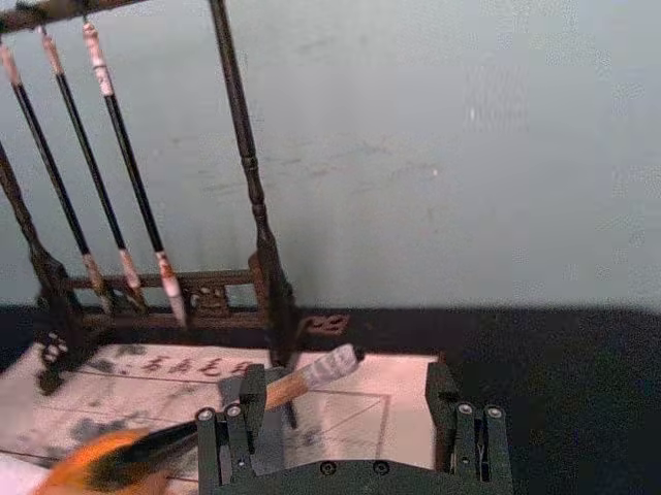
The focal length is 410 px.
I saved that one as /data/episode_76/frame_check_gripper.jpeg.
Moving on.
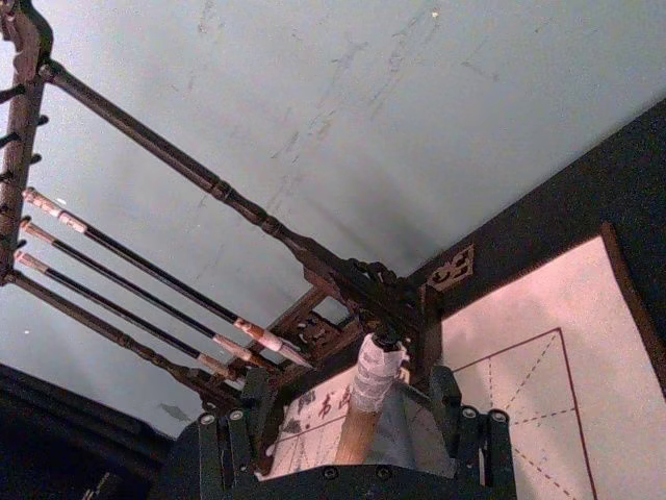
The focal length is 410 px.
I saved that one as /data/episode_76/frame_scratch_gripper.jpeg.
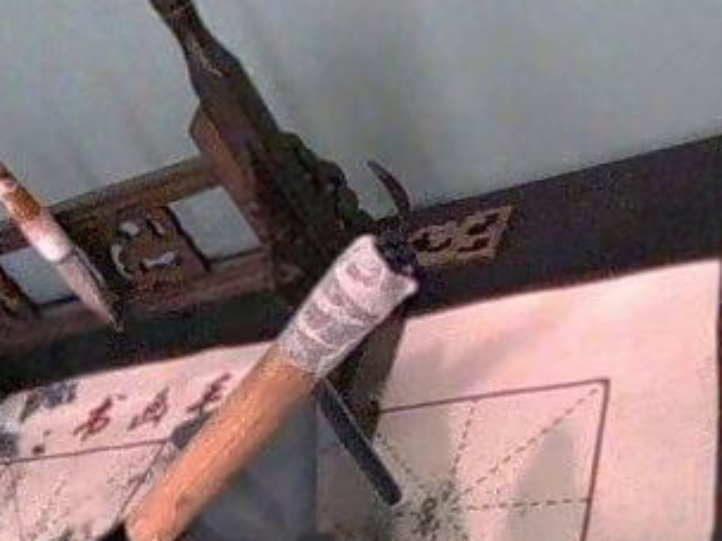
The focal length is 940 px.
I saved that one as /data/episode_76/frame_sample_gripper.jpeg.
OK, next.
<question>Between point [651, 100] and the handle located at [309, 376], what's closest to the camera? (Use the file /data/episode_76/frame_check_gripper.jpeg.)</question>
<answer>In the comparison between point [651, 100] and the handle located at [309, 376], the closer to the camera is the handle located at [309, 376].</answer>
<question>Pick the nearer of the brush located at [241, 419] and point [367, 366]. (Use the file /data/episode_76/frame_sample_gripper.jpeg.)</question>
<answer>Between the brush located at [241, 419] and point [367, 366], the one that comes first in depth is the brush located at [241, 419].</answer>
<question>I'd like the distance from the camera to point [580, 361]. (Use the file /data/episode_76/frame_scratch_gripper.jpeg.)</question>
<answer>The distance between the lens and point [580, 361] is 8.4 inches.</answer>
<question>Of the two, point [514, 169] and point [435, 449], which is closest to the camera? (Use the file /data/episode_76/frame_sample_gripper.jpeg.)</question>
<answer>From the camera's viewpoint, the closer of point [514, 169] and point [435, 449] is point [435, 449].</answer>
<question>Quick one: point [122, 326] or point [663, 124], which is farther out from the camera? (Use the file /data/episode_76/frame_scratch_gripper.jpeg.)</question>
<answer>Out of point [663, 124] and point [122, 326], the one further from the camera is point [122, 326].</answer>
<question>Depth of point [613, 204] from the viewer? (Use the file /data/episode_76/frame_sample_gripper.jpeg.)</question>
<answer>Along the camera's viewing axis, point [613, 204] is 15.3 inches out.</answer>
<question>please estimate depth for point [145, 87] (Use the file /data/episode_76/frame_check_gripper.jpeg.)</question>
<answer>From where the picture was taken, point [145, 87] is about 17.4 inches away.</answer>
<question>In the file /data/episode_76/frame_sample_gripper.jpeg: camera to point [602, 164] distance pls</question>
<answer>From where the picture was taken, point [602, 164] is about 16.6 inches away.</answer>
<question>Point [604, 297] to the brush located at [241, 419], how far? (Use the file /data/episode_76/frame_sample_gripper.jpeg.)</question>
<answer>Point [604, 297] and the brush located at [241, 419] are 6.9 inches apart.</answer>
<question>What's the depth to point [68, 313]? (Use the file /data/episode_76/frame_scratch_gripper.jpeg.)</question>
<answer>From the lens, point [68, 313] is about 16.0 inches away.</answer>
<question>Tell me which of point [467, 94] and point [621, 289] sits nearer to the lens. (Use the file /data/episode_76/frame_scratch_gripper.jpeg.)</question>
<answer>Depth-wise, of point [467, 94] and point [621, 289], the nearer is point [621, 289].</answer>
